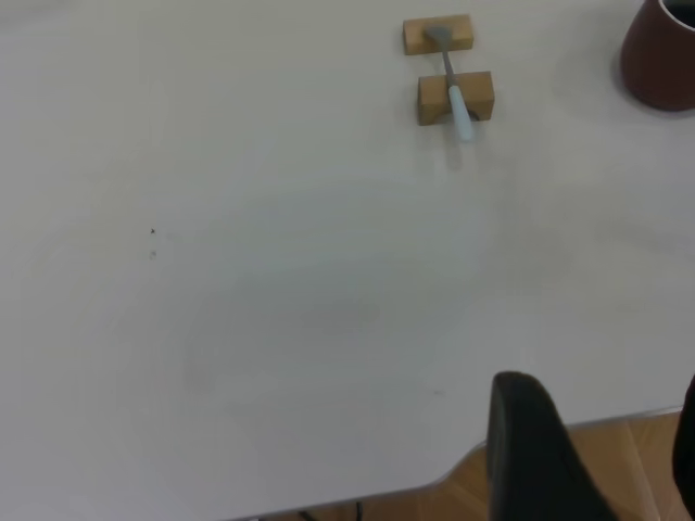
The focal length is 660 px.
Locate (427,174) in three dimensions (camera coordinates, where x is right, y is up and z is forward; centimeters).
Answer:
(6.0, 7.8, 55.0)

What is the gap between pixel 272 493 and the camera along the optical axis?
446 mm

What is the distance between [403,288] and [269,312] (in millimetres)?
103

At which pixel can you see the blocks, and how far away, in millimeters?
(475,93), 548 millimeters

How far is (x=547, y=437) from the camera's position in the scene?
0.322 ft

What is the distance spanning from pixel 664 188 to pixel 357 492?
335mm

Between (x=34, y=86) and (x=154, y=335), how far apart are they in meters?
0.284

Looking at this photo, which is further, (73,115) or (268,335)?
(73,115)

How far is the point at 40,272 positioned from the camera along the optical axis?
528mm

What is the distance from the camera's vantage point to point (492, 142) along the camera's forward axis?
0.561 m

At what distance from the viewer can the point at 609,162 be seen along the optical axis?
54.6 centimetres

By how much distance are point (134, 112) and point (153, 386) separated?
25.6cm

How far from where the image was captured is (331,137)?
571mm

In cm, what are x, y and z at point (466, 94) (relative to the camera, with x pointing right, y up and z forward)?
(9.2, 14.3, 54.8)

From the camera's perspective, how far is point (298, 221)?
21.13 inches

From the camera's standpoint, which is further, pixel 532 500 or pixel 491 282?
pixel 491 282

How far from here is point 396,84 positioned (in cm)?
59.4
